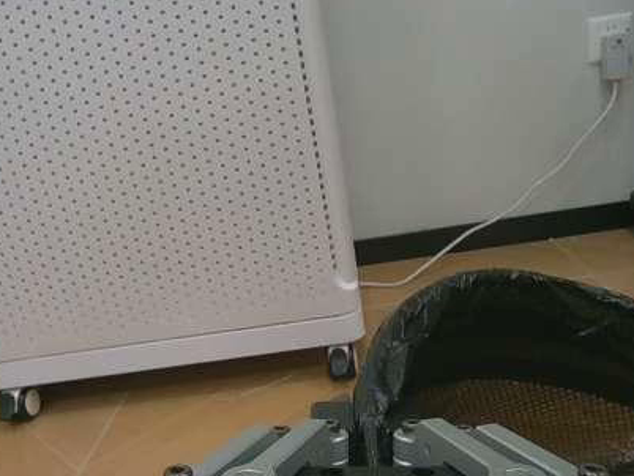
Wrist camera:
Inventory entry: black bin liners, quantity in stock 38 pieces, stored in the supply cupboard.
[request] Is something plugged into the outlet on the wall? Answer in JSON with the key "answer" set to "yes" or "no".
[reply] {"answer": "yes"}
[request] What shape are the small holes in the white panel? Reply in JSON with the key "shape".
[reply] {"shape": "round"}
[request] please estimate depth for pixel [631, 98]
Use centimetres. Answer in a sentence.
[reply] The depth is 125 cm.
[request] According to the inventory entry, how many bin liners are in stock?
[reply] There are 38 pieces in stock.
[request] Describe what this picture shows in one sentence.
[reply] A white appliance with a perforated panel stands on casters on a tan floor, with a cord running to a wall outlet and a bin with a black liner beside it, while gripper jaws show at the bottom edge.
